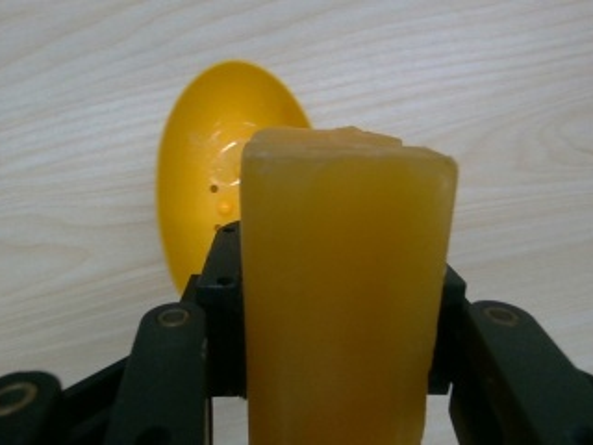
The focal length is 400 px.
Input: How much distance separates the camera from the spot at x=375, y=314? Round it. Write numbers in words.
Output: seven centimetres
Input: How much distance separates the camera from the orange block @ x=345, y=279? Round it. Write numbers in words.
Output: seven centimetres
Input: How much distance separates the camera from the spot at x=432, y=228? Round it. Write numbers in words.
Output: seven centimetres
